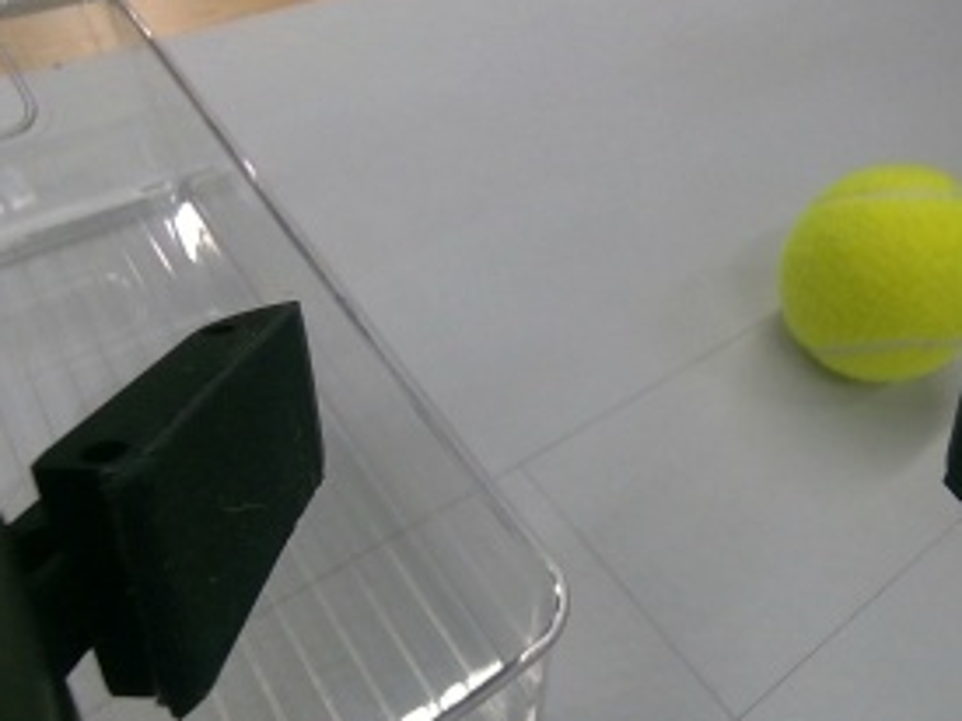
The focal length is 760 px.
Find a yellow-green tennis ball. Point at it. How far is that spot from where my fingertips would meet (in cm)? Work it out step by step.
Where the fingertips would meet: pixel (621, 377), depth ≈ 10.8 cm
Yellow-green tennis ball: pixel (893, 267), depth ≈ 21.2 cm
Forward = object depth − fingertip depth = 21.2 − 10.8 = 10.4 cm
Right of the fingertips ≈ 8.1 cm
Down from the fingertips ≈ -3.5 cm
Straight-line distance = √(forward² + right² + down²) = √(10.4² + 8.1² + (-3.5)²) = 13.6 cm
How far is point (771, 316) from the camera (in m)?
0.274
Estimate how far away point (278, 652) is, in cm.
18.8
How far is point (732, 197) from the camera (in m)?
0.314
